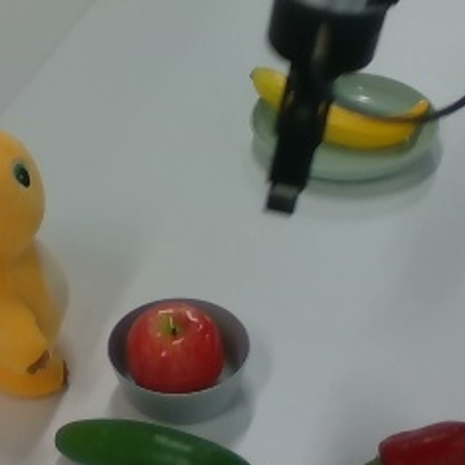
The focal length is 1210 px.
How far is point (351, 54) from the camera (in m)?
0.78
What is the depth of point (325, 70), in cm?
79.0
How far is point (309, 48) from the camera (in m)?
0.78
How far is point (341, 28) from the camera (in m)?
0.77
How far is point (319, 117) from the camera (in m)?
0.78
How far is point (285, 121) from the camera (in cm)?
78.5
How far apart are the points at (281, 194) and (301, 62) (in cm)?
10.1
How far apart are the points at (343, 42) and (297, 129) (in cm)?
6.3
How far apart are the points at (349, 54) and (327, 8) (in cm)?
3.4
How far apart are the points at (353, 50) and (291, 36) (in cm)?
4.0
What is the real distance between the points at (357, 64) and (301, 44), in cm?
4.1
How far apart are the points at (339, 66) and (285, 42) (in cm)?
3.8
